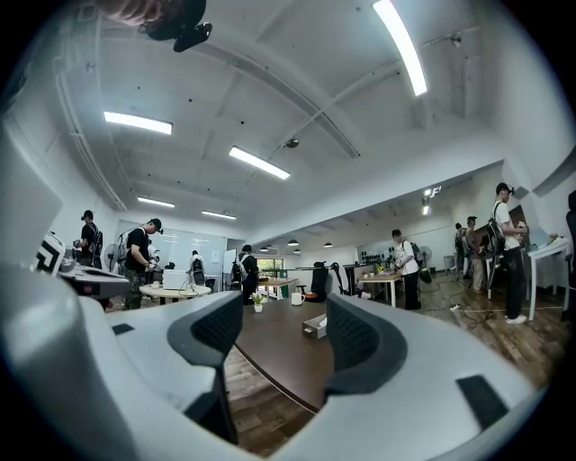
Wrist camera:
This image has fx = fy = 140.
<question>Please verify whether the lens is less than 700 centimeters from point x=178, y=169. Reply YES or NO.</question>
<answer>YES.</answer>
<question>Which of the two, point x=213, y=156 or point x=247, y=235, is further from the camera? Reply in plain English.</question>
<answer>point x=247, y=235</answer>
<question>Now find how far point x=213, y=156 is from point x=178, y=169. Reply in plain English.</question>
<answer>Straight line: 136 centimeters.</answer>
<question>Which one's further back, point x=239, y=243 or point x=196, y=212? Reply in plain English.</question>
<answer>Point x=239, y=243 lies farther out.</answer>
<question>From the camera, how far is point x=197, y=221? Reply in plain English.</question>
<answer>Its depth is about 494 centimeters.</answer>
